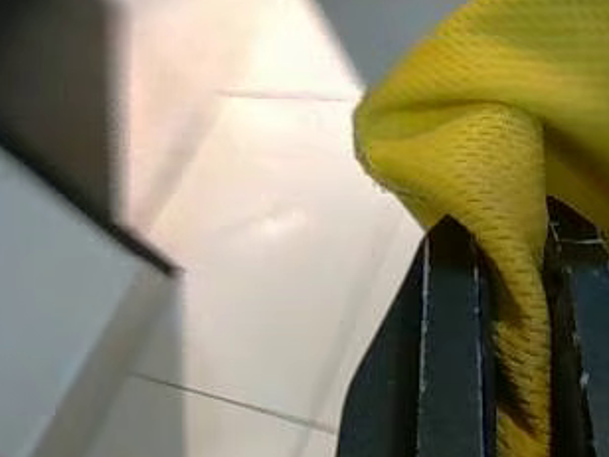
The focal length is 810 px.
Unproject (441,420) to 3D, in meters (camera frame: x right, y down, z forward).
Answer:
(0.012, 0.016, 0.068)

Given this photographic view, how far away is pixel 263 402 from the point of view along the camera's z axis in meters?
1.13

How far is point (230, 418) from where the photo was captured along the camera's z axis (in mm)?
1147

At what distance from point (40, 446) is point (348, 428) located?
47.06 inches

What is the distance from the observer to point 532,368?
0.251ft

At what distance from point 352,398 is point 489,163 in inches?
1.11

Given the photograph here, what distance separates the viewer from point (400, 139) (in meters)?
0.10

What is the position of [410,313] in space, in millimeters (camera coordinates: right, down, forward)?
(10, 8, 78)

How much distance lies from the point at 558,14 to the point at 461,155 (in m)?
0.02

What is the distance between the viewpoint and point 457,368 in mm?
71

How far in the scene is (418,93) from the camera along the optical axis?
9.5 centimetres

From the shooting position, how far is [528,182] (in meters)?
0.09

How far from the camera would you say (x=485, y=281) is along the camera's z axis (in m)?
0.08

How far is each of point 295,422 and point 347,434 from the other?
1.04 m

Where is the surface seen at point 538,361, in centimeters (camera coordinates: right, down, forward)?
(2.2, 1.3, 7.7)

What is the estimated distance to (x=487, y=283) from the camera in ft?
0.26
